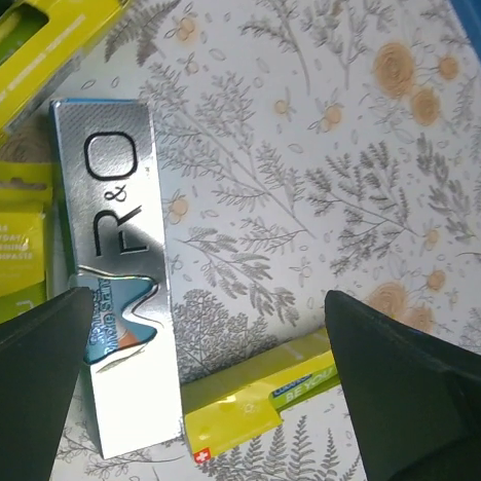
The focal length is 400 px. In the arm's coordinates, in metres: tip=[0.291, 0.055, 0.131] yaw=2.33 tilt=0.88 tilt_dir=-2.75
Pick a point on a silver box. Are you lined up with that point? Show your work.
Silver box: pixel (110, 202)
Spot straight below the gripper: (157, 275)
Offset right in the image ≈ -0.024 m
Offset up in the image ≈ 0.038 m
Image right, in the arm's axes = (cos(yaw), sin(yaw)) = (cos(2.33), sin(2.33)) = (-0.688, 0.725)
Image up, in the arm's axes = (-sin(yaw), cos(yaw)) = (-0.725, -0.688)
Move = offset right × image right + offset up × image up = -0.024 × (-0.688, 0.725) + 0.038 × (-0.725, -0.688) = (-0.011, -0.044) m
New position = tip + move = (0.291, 0.055) + (-0.011, -0.044) = (0.280, 0.011) m
Distance to move = √((-0.011)² + (-0.044)²) = 0.045 m
Lined up (within 0.02 m)? 0.045 ≥ 0.02, so no
